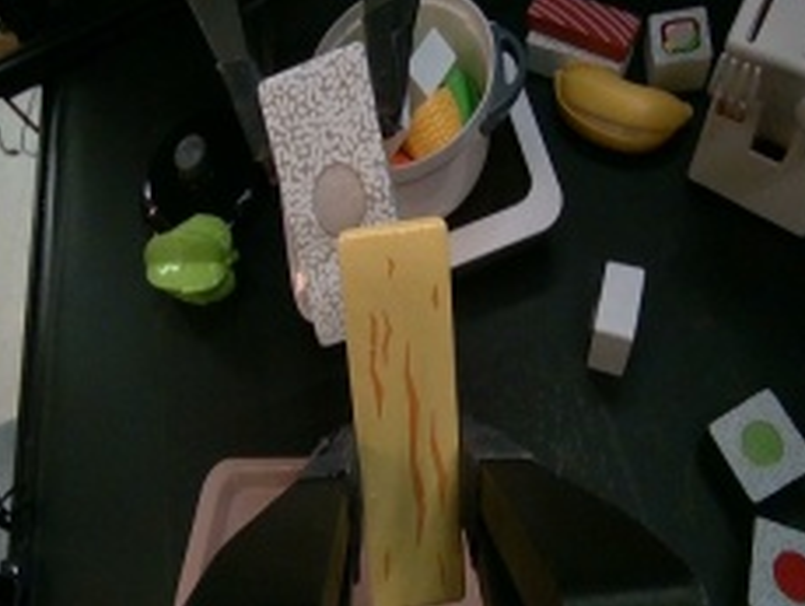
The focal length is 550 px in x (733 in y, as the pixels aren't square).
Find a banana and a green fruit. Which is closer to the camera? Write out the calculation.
Banana: at (631, 103), depth: about 31.5 cm
Green fruit: at (187, 264), depth: about 35.2 cm
Depths: 31.5 < 35.2
Closer to the camera: banana
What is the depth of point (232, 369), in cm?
35.5
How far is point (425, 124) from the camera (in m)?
0.286
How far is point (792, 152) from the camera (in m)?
0.265
